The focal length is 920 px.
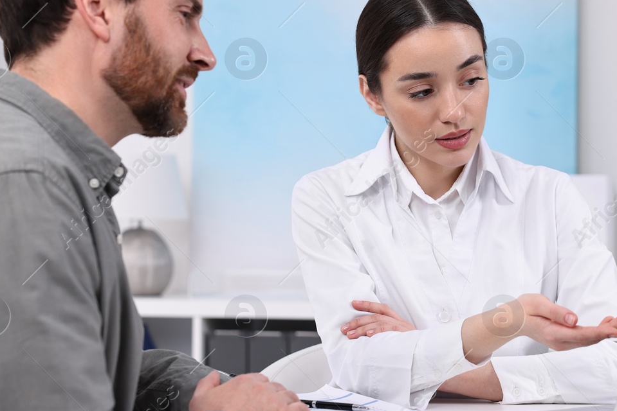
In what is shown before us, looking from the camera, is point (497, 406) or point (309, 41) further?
point (309, 41)

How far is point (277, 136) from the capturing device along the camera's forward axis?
3.26 meters

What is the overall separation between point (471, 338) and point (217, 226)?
205 centimetres

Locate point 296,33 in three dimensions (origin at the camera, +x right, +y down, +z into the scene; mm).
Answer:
(-41, -614, 3254)

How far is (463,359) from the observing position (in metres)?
1.38

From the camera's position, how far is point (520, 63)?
9.89ft

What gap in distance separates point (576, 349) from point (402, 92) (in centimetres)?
59

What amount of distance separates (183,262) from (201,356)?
0.57 meters

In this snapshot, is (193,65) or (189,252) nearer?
(193,65)

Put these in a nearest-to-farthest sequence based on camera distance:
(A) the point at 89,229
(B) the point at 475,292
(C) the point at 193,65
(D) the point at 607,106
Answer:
(A) the point at 89,229 → (C) the point at 193,65 → (B) the point at 475,292 → (D) the point at 607,106

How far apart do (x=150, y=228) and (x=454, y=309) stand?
1.82m

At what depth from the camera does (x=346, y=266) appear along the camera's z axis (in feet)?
5.41

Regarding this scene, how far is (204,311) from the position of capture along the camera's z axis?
2.85m

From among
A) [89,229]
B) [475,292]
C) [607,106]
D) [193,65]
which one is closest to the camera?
[89,229]

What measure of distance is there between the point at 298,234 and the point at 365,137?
1.45 meters

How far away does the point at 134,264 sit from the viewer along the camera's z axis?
119 inches

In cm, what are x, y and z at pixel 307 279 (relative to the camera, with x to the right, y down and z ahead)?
(0, 14, 169)

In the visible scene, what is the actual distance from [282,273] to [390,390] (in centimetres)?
186

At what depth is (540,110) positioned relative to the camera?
3.01 metres

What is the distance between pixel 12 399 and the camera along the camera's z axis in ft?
2.84

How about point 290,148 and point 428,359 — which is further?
point 290,148

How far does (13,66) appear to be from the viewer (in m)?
1.13

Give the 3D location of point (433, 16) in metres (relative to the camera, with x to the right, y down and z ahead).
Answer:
(0.23, -0.36, 1.70)
